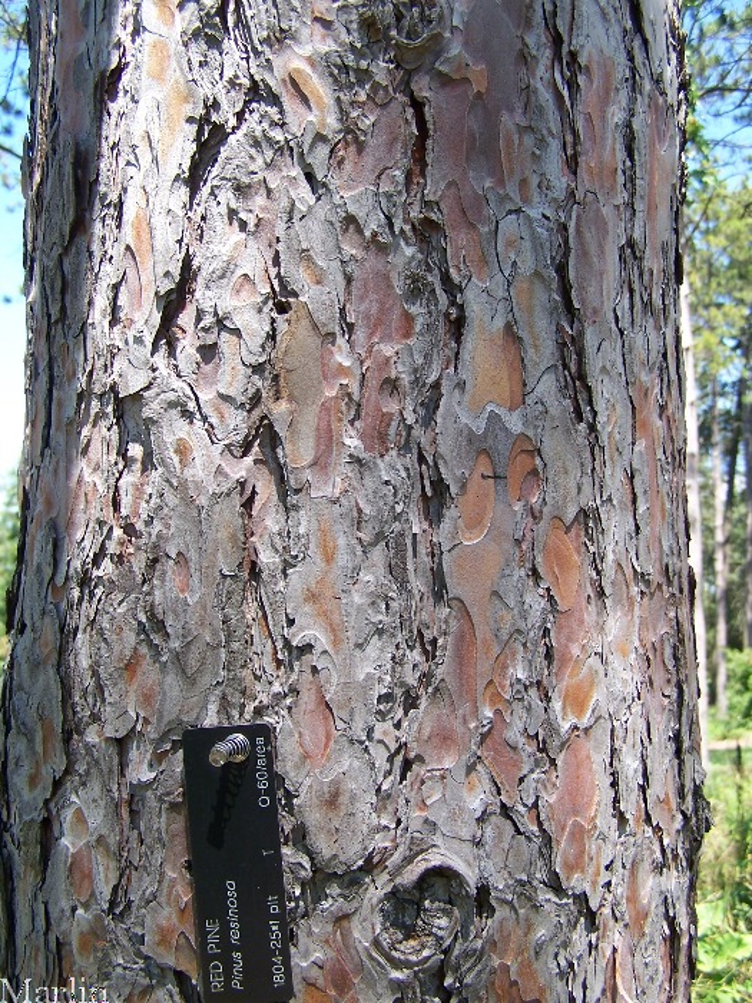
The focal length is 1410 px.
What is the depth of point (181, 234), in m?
0.528
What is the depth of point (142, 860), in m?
0.524
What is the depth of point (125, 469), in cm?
53.3
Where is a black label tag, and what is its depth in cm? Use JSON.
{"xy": [238, 867], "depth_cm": 51.6}
